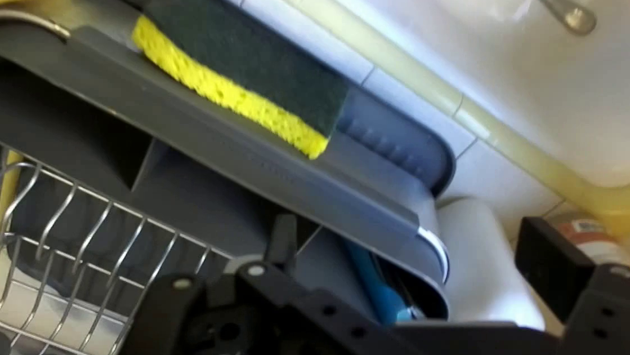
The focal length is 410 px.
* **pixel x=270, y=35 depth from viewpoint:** 26.3 cm.
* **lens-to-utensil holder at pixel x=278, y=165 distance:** 21.9 cm.
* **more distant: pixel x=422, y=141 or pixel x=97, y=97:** Pixel x=422, y=141.
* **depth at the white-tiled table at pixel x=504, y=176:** 36.2 cm.
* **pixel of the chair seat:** Not found.
